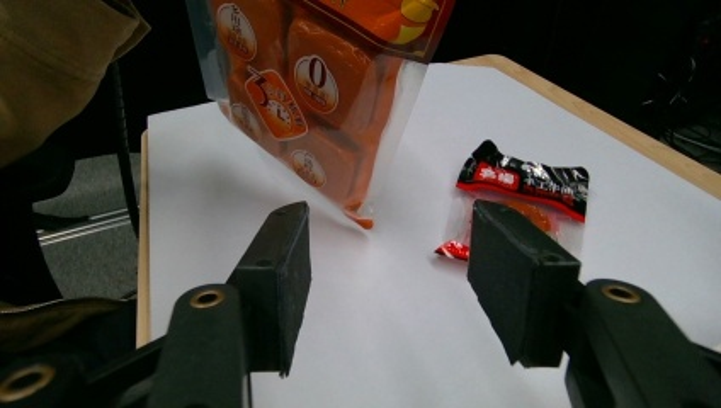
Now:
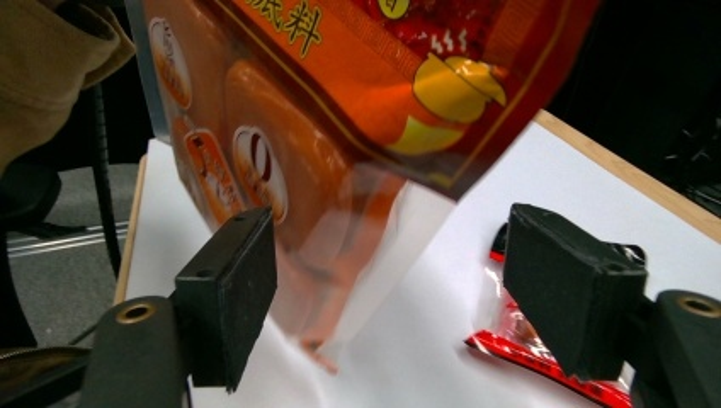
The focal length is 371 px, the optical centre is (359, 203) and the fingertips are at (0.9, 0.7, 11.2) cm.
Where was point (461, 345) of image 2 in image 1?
[433, 256]
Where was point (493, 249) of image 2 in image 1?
[460, 180]
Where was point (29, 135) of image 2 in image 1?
[72, 105]
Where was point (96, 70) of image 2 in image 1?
[121, 46]
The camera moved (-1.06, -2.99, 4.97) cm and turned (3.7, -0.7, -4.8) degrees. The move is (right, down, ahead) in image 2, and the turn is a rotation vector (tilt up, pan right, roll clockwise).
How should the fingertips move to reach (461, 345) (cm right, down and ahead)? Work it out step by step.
Match in image 1: (433, 256)
Lens distortion: small
With the camera's turn undone = (433, 256) rotated by (-3.7, 0.7, 4.8) degrees = (433, 287)
Shift in y = 287 - 345 = -58 px
Pixels from centre = 287 - 203 = 84 px
Depth = (focal length * move down - pixels from centre * move ahead) / shift = (371 * (-2.99) - 84 * 4.97) / (-58) = (-1109.29 - 417.48) / (-58) = -1526.77 / (-58) = 26.3 cm
Right of the camera = (x - centre x) * depth / focal length = (461 - 359) * 26.3 / 371 = 7.2 cm
Down from the camera = (y - centre y) * depth / focal length = (345 - 203) * 26.3 / 371 = 10.1 cm
Offset = (right, down, depth) - fingertips = (7.2, 10.1, 26.3) - (0.9, 0.7, 11.2) = (6.3, 9.4, 15.1) cm
Between the fingers? no
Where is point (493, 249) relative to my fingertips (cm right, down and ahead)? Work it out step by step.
Match in image 1: (460, 180)
Lens distortion: small
With the camera's turn undone = (460, 180) rotated by (-3.7, 0.7, 4.8) degrees = (465, 213)
Shift in y = 213 - 249 = -36 px
Pixels from centre = 213 - 203 = 10 px
Depth = (focal length * move down - pixels from centre * move ahead) / shift = (371 * (-2.99) - 10 * 4.97) / (-36) = (-1109.29 - 49.7) / (-36) = -1158.99 / (-36) = 32.2 cm
Right of the camera = (x - centre x) * depth / focal length = (493 - 359) * 32.2 / 371 = 11.6 cm
Down from the camera = (y - centre y) * depth / focal length = (249 - 203) * 32.2 / 371 = 4.0 cm
Offset = (right, down, depth) - fingertips = (11.6, 4.0, 32.2) - (0.9, 0.7, 11.2) = (10.7, 3.3, 21.0) cm
Between the fingers? no
